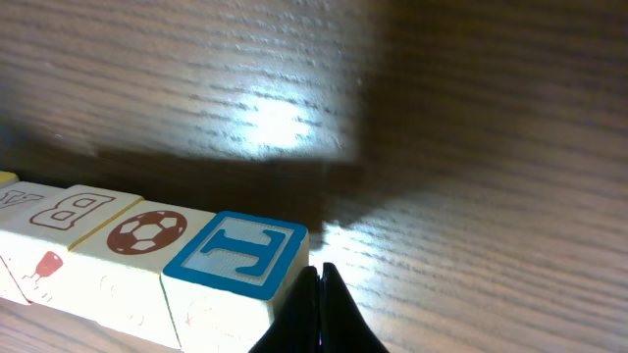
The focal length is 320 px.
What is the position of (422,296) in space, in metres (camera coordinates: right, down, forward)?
(0.040, 0.043, 0.113)

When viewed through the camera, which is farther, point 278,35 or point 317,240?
point 317,240

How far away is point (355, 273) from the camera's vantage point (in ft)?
0.37

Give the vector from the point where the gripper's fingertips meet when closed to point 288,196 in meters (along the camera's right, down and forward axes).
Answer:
(-0.007, -0.028, 0.010)

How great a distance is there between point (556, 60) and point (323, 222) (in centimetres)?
7.6

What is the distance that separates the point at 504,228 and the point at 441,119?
40mm

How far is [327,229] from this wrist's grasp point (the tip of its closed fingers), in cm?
2.2

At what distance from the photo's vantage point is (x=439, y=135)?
86 millimetres

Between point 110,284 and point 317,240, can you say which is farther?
point 317,240

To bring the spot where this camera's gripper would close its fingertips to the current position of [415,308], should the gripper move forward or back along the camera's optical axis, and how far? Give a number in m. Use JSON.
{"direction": "forward", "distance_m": 0.021}

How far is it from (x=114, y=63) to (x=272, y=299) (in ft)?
0.28

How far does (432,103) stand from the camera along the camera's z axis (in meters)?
0.08

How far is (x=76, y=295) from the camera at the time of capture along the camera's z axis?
0.322ft

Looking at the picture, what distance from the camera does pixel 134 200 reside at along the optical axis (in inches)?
4.33

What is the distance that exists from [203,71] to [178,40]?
0.01 metres

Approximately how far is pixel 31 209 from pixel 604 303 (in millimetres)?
189

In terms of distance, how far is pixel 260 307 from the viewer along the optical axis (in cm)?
7.7

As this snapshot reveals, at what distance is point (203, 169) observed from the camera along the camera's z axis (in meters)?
0.11

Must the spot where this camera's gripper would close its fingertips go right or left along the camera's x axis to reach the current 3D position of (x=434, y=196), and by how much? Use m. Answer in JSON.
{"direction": "right", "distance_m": 0.037}

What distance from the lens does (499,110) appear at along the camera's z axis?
80 millimetres

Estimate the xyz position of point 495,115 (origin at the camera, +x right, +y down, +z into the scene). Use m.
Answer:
(0.047, -0.015, 0.081)

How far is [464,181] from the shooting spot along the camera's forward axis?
9.0 centimetres

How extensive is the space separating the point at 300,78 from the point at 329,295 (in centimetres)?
5.6

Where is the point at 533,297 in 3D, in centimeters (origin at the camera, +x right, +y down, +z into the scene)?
(7.3, 4.0, 10.3)
